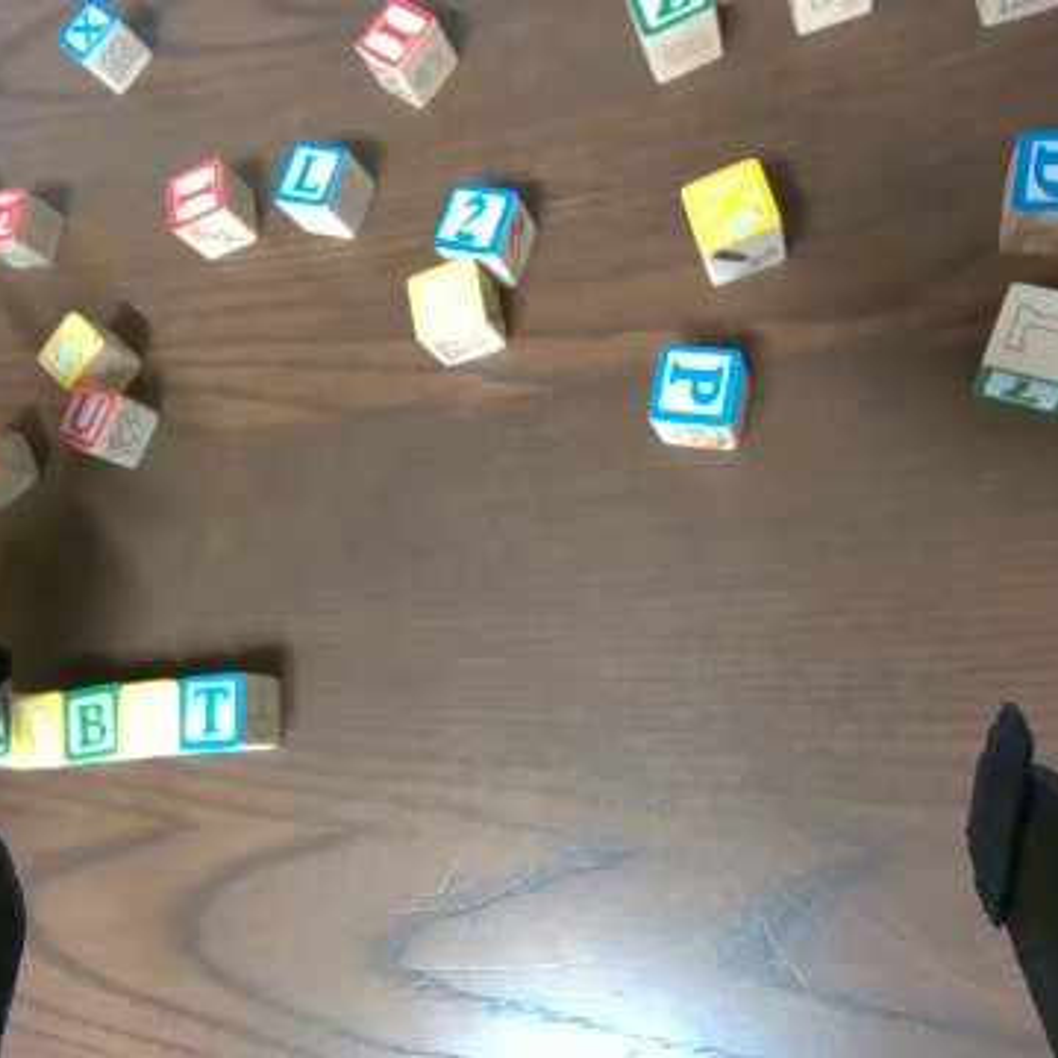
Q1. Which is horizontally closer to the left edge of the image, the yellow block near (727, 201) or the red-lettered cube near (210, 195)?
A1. the red-lettered cube

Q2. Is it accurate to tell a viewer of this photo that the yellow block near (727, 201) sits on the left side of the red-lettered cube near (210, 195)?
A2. no

